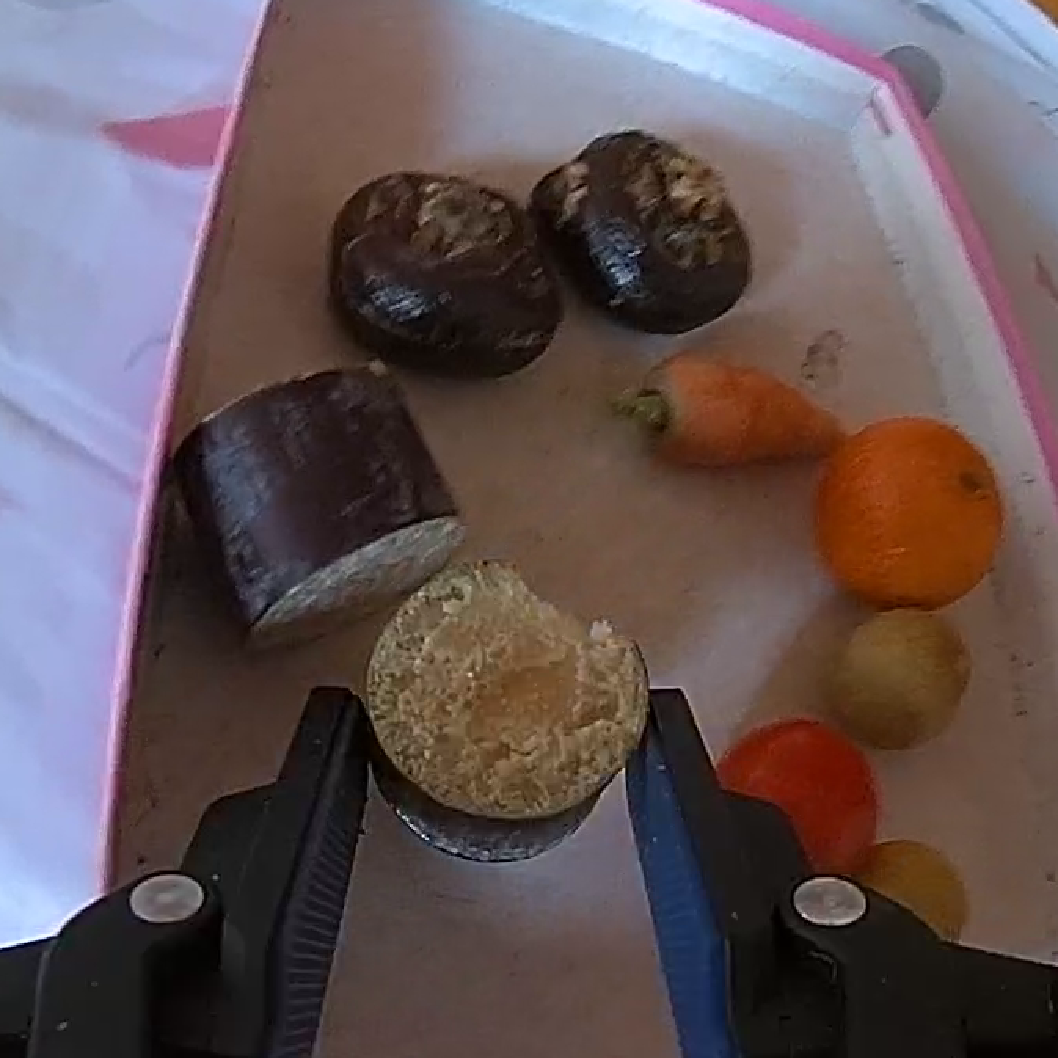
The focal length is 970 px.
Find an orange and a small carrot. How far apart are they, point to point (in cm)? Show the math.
Orange: at (904, 510), depth ≈ 16.4 cm
Small carrot: at (713, 412), depth ≈ 17.2 cm
Difference in the image plane ≈ 3.9 cm
Depth difference = 17.2 − 16.4 = 0.8 cm
Straight-line distance = √(difference in the image plane² + depth difference²) = √(3.9² + 0.8²) = 4.0 cm
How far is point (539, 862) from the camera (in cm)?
13.7
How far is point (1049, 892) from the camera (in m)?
0.167
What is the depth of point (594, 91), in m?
0.242
